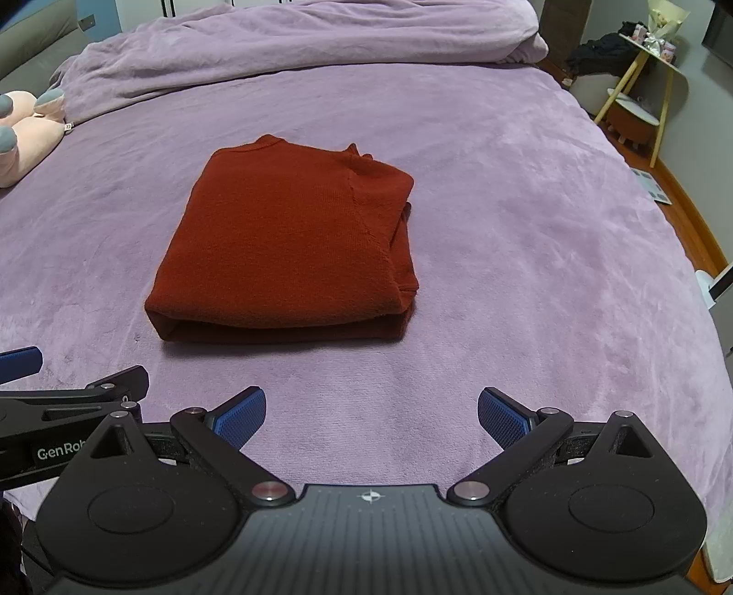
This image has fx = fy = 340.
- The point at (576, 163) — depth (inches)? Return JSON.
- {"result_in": 17.5}
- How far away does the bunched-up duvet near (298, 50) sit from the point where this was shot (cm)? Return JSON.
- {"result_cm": 58.8}
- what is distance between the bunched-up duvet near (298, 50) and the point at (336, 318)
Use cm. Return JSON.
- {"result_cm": 68.7}
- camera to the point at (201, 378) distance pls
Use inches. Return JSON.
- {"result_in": 10.2}
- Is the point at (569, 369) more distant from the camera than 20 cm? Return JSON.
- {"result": true}
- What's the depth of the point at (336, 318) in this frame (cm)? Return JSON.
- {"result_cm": 25.9}
